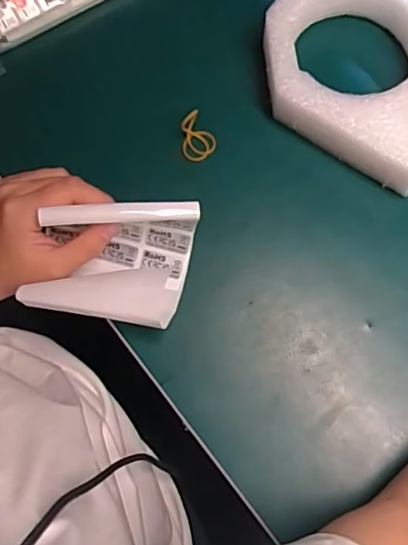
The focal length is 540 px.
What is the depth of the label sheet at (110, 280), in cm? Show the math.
Edges: (15, 292), (182, 292)
True size ≈ 11.6 cm
Size in the image = 182 − 15 = 167 px
Distance from the camera = focal length × true size ÷ size in the image = 540 × 11.6 ÷ 167 = 37.5 cm
